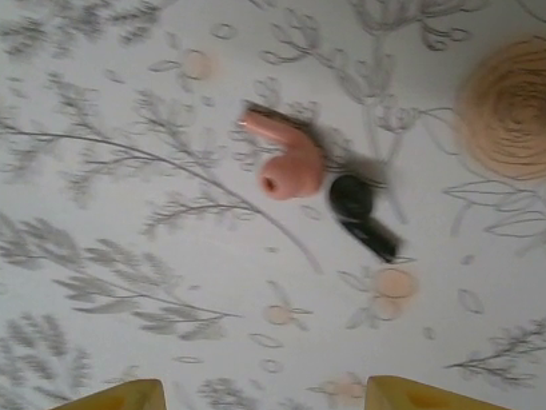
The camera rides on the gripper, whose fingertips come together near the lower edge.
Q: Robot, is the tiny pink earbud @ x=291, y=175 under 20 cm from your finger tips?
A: Yep
